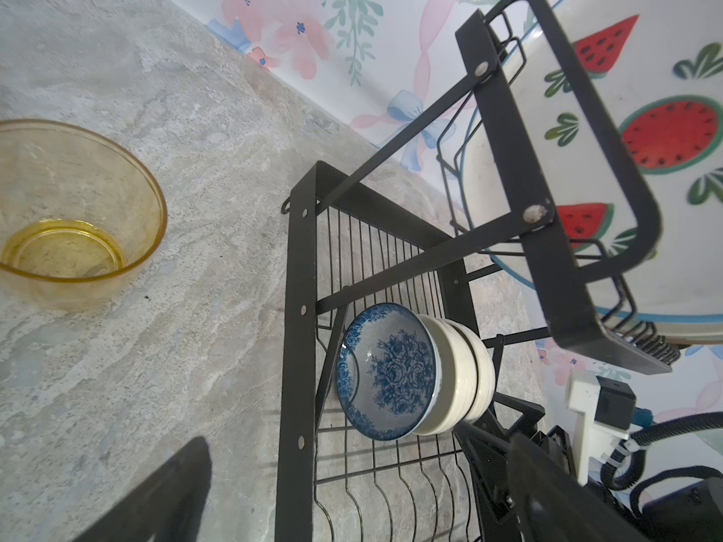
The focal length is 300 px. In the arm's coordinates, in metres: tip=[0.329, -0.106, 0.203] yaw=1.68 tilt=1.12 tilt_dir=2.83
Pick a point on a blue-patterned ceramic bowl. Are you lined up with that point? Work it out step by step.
Blue-patterned ceramic bowl: pixel (388, 367)
Spot straight below the gripper: (187, 457)
Error right in the image ≈ 0.167 m
Error up in the image ≈ 0.076 m
Image right, in the arm's axes = (cos(yaw), sin(yaw)) = (cos(1.68), sin(1.68)) = (-0.109, 0.994)
Image up, in the arm's axes = (-sin(yaw), cos(yaw)) = (-0.994, -0.109)
Move = error right * image right + error up * image up = 0.167 * (-0.109, 0.994) + 0.076 * (-0.994, -0.109) = (-0.094, 0.158) m
New position = tip + move = (0.329, -0.106) + (-0.094, 0.158) = (0.235, 0.052) m
Length of the move = sqrt((-0.094)^2 + 0.158^2) = 0.184 m
Lined up (within 0.02 m)? 0.184 >= 0.02, so no
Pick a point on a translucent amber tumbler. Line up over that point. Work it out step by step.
Translucent amber tumbler: pixel (63, 243)
Spot straight below the gripper: (187, 457)
Error right in the image ≈ -0.112 m
Error up in the image ≈ 0.125 m
Image right, in the arm's axes = (cos(yaw), sin(yaw)) = (cos(1.68), sin(1.68)) = (-0.109, 0.994)
Image up, in the arm's axes = (-sin(yaw), cos(yaw)) = (-0.994, -0.109)
Move = error right * image right + error up * image up = -0.112 * (-0.109, 0.994) + 0.125 * (-0.994, -0.109) = (-0.112, -0.125) m
New position = tip + move = (0.329, -0.106) + (-0.112, -0.125) = (0.217, -0.231) m
Length of the move = sqrt((-0.112)^2 + (-0.125)^2) = 0.168 m
Lined up before the move (within 0.02 m)? 0.168 >= 0.02, so no
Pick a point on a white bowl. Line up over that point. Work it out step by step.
White bowl: pixel (458, 388)
Spot straight below the gripper: (187, 457)
Error right in the image ≈ 0.193 m
Error up in the image ≈ 0.050 m
Image right, in the arm's axes = (cos(yaw), sin(yaw)) = (cos(1.68), sin(1.68)) = (-0.109, 0.994)
Image up, in the arm's axes = (-sin(yaw), cos(yaw)) = (-0.994, -0.109)
Move = error right * image right + error up * image up = 0.193 * (-0.109, 0.994) + 0.050 * (-0.994, -0.109) = (-0.071, 0.186) m
New position = tip + move = (0.329, -0.106) + (-0.071, 0.186) = (0.258, 0.080) m
Length of the move = sqrt((-0.071)^2 + 0.186^2) = 0.199 m
Lined up before the move (within 0.02 m)? 0.199 >= 0.02, so no
